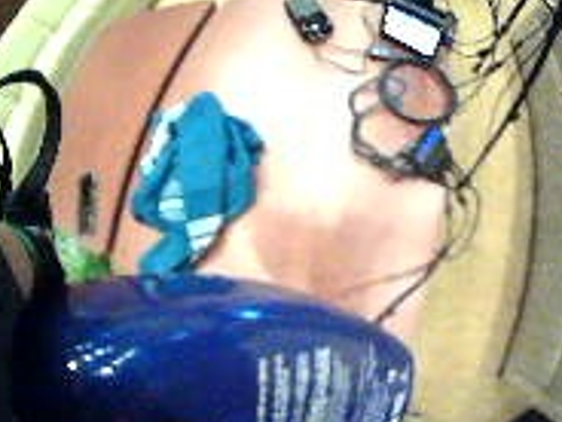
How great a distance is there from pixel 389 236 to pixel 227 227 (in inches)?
10.68

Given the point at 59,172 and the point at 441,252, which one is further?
the point at 59,172

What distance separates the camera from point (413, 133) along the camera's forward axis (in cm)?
36.6

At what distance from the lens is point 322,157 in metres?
0.389

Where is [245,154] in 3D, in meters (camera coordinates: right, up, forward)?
(-0.059, 0.095, 0.381)

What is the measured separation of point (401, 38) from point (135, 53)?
710 mm

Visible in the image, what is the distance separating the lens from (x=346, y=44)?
1.346 ft

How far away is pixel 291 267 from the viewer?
0.373 metres

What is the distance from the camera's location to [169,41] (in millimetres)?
494

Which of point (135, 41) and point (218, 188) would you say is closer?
point (218, 188)

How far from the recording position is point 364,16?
1.351ft

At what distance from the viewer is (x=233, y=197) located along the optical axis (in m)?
0.384

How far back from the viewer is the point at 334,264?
364 millimetres

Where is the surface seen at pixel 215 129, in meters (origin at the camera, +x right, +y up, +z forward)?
(-0.109, 0.135, 0.363)

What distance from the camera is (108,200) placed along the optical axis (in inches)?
18.00

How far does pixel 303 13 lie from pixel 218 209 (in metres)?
0.451

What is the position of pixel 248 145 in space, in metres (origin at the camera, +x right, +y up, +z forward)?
(-0.055, 0.114, 0.389)

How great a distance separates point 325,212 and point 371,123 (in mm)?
179

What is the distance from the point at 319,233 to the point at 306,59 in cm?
35.1

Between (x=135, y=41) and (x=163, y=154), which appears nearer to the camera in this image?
(x=163, y=154)

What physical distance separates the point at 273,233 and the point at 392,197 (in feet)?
0.675
